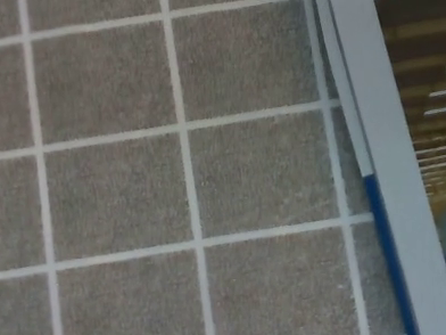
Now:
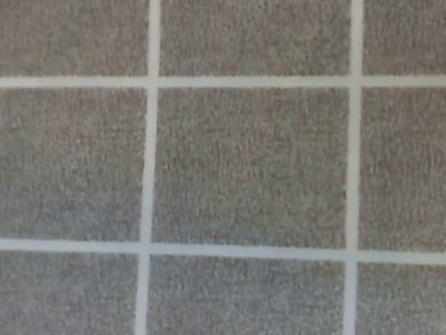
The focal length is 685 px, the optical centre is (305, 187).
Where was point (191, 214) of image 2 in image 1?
[82, 237]
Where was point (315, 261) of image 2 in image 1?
[175, 252]
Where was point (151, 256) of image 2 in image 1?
[57, 272]
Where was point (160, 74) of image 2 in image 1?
[43, 143]
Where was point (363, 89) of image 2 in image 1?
[189, 130]
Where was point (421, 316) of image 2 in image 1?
[251, 274]
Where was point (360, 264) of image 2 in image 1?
[205, 248]
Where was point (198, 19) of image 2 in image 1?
[65, 101]
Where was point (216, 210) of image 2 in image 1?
[99, 231]
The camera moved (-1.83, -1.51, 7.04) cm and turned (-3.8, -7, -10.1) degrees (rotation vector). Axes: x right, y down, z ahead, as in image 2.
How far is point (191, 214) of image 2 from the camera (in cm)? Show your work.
Match in image 1: (82, 237)
Lens distortion: small
Corrected for the turn = (82, 237) rotated by (3.8, 7, 10.1) degrees = (170, 159)
Shift in y = 159 - 214 = -55 px
Pixels from centre = 159 - 187 = -28 px
Depth = (focal length × move down - pixels from centre × move ahead) / shift = (685 × (-1.51) - (-28) × 7.04) / (-55) = (-1034.35 - (-197.12)) / (-55) = -837.23 / (-55) = 15.2 cm
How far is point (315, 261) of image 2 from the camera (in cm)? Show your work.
Match in image 1: (175, 252)
Lens distortion: small
Corrected for the turn = (175, 252) rotated by (3.8, 7, 10.1) degrees = (255, 190)
Shift in y = 190 - 261 = -71 px
Pixels from centre = 190 - 187 = 3 px
Depth = (focal length × move down - pixels from centre × move ahead) / shift = (685 × (-1.51) - 3 × 7.04) / (-71) = (-1034.35 - 21.12) / (-71) = -1055.47 / (-71) = 14.9 cm
